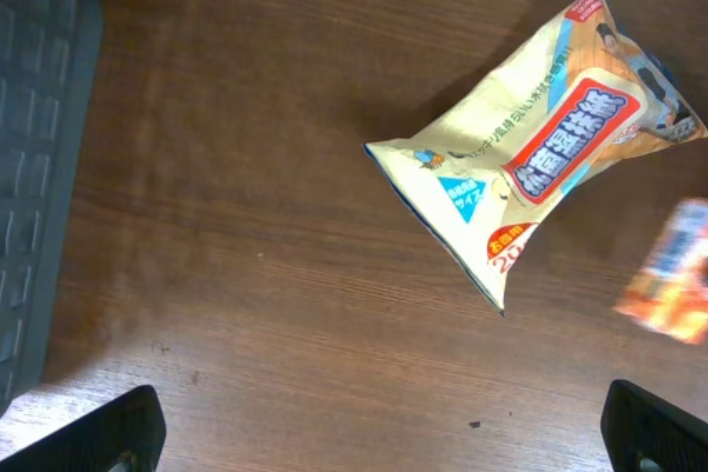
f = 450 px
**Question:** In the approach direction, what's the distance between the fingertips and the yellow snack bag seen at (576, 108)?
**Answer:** 222 millimeters.

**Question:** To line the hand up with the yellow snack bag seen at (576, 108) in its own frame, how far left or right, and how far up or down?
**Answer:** 120 millimeters right; 29 millimeters up.

